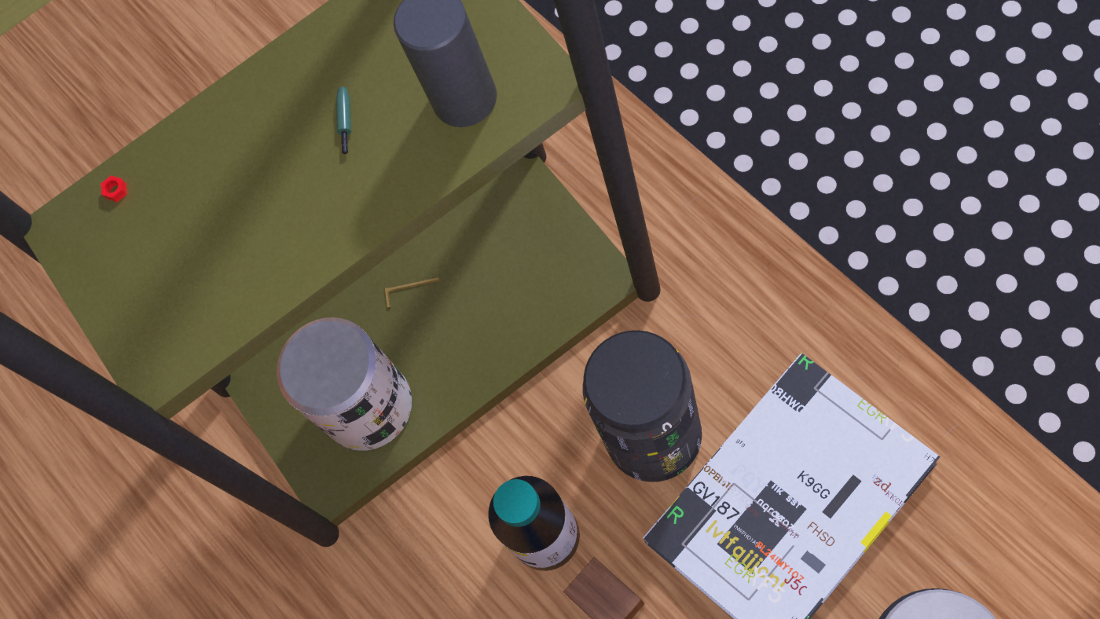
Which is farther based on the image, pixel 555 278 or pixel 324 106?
pixel 555 278

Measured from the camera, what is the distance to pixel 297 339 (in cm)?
97.1

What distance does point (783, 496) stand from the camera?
98.2cm

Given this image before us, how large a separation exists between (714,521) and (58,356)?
0.510 metres

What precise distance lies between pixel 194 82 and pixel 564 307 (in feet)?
1.377

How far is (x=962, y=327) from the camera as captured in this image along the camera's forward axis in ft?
5.435

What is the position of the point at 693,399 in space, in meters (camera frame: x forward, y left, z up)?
(0.925, -0.099, -0.062)

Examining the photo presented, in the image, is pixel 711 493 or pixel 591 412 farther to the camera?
pixel 711 493

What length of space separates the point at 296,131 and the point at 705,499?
41.1 centimetres

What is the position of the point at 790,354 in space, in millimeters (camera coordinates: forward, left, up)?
(1042, -186, -35)

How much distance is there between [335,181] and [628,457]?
1.018 feet

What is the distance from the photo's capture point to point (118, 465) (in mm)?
1100

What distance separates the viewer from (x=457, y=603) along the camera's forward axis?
1.016m

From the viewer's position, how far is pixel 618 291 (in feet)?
3.488

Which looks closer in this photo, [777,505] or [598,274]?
[777,505]

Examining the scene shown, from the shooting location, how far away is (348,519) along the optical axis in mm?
1052

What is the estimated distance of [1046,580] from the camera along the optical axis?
3.132 feet
